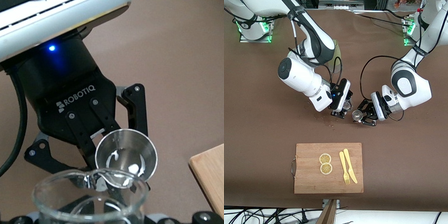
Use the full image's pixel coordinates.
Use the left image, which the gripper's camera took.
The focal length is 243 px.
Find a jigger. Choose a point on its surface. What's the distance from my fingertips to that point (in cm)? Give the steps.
Where the fingertips would meet: at (102, 200), depth ~ 16.4 cm
Jigger: at (126, 156), depth ~ 20.3 cm
Forward = object depth - fingertip depth = 20.3 - 16.4 = 3.9 cm
Right of the fingertips ~ 1.8 cm
Down from the fingertips ~ -2.3 cm
Distance = sqrt(forward**2 + right**2 + down**2) = sqrt(3.9**2 + 1.8**2 + (-2.3)**2) = 4.9 cm
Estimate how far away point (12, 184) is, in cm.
39.2
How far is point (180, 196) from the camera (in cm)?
34.7
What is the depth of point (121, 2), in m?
0.159
